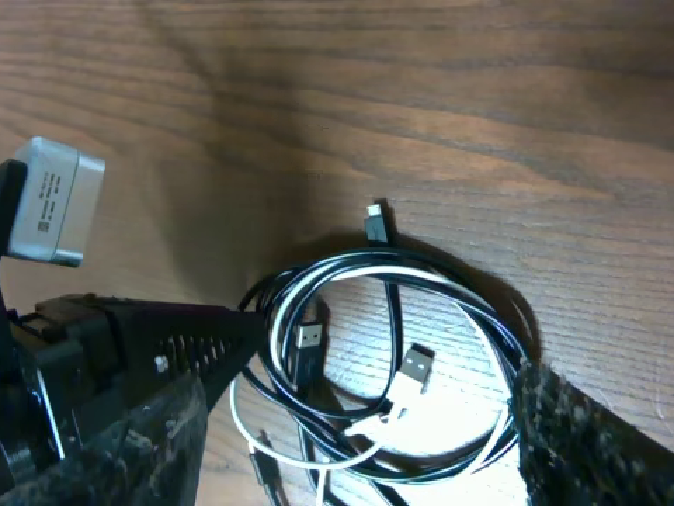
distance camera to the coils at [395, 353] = 21.9cm
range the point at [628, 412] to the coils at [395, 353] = 9.9cm
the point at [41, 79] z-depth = 33.4cm
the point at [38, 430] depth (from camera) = 15.1cm
